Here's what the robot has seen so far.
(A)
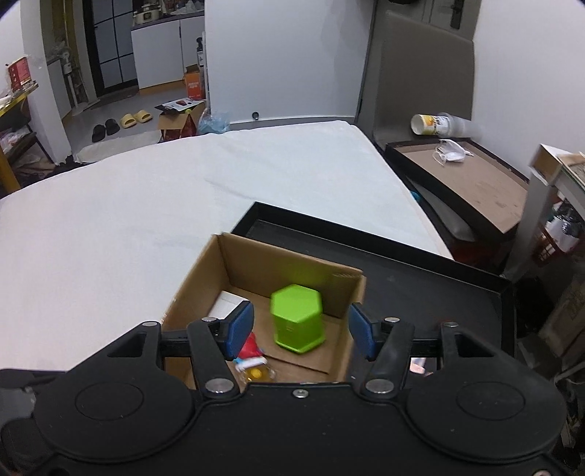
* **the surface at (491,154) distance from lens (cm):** 71.0
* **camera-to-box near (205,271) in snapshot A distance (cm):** 26.3
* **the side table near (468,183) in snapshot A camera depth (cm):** 59.6
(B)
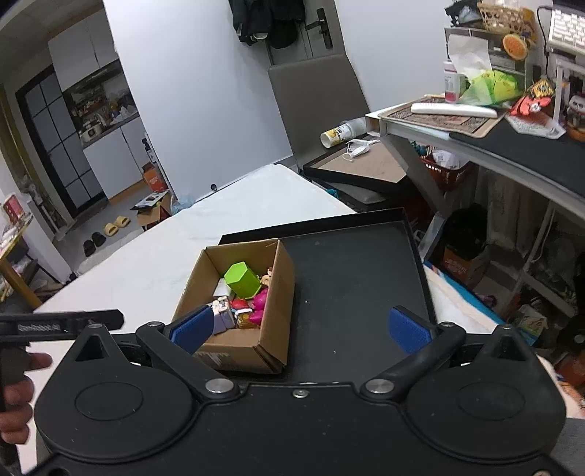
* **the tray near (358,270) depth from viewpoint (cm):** 50.2
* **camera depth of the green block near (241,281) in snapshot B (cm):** 46.7
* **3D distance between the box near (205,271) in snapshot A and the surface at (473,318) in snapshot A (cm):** 35.9
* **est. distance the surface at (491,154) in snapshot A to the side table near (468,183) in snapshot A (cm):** 26.9
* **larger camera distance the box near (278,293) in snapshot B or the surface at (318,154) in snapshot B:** surface at (318,154) in snapshot B
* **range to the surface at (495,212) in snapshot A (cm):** 51.5
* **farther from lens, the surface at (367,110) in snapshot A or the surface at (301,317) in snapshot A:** surface at (367,110) in snapshot A
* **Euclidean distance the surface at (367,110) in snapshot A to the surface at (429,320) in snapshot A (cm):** 152.6
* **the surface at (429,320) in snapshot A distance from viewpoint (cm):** 32.3
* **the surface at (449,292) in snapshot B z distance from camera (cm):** 40.8
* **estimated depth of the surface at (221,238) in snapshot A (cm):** 27.5
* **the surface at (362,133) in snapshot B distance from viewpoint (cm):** 103.2
